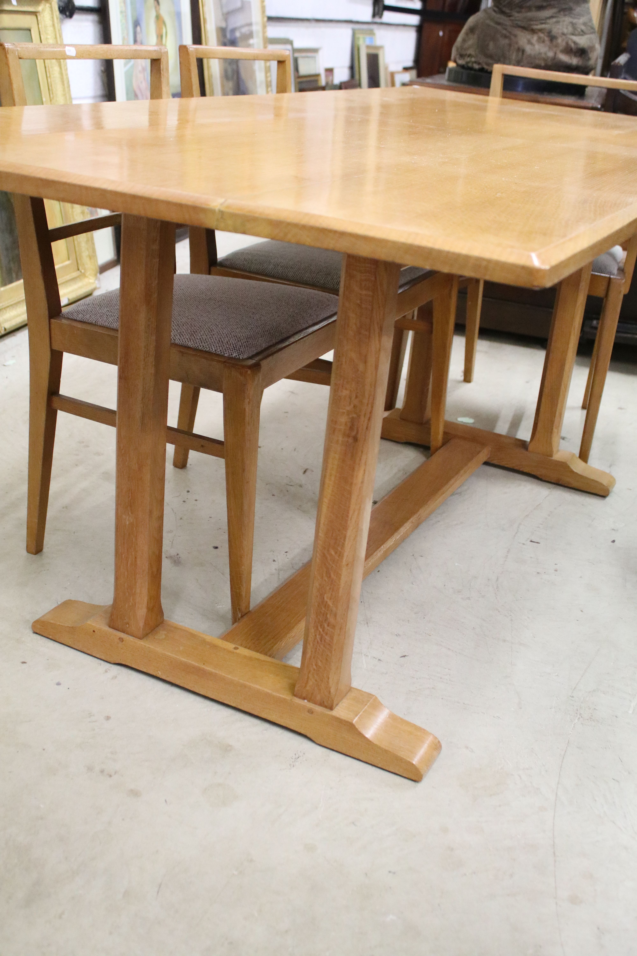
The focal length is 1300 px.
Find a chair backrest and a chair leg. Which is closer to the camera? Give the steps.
Chair backrest: at (231, 54), depth ≈ 262.0 cm
Chair leg: at (241, 474), depth ≈ 208.5 cm
Compare the depths: 208.5 < 262.0
Closer: chair leg
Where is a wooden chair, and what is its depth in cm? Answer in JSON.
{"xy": [326, 267], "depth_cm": 248.9}
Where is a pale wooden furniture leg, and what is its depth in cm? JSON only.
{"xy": [348, 477], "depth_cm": 181.9}
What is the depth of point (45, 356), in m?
2.180
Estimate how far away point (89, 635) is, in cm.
211.4
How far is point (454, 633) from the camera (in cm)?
223.9
